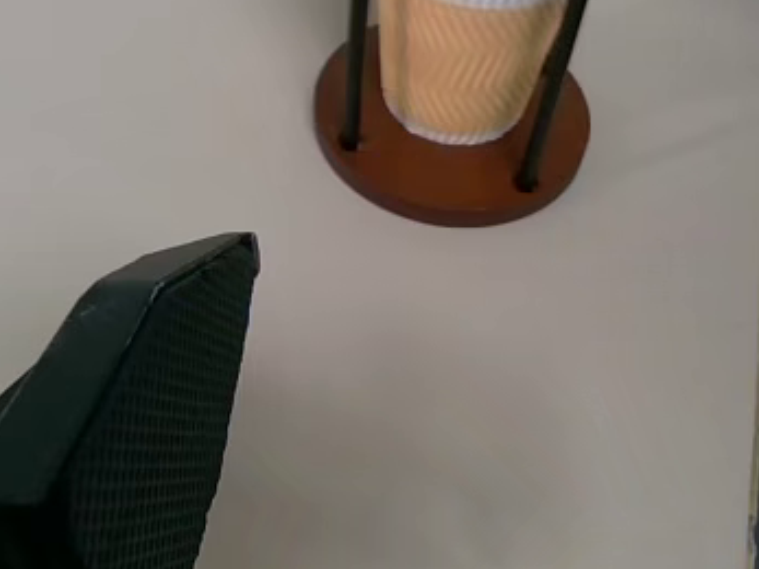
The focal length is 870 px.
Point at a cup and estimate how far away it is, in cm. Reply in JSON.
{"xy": [466, 27], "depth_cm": 26.9}
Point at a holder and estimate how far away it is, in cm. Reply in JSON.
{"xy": [491, 182], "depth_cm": 31.0}
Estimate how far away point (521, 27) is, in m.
0.269
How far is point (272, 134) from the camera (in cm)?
32.0
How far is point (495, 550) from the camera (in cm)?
23.8
